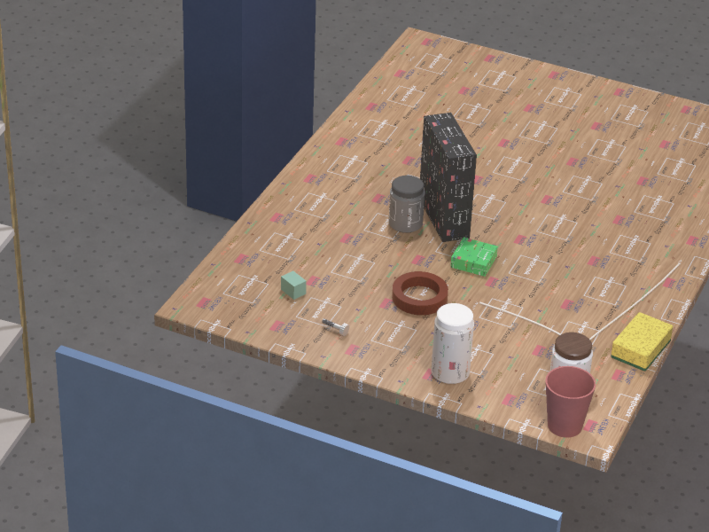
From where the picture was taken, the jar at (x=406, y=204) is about 4.0 m away.
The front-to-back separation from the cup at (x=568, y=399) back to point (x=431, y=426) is 1.3 m.
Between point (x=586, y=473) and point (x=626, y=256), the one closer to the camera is point (x=626, y=256).
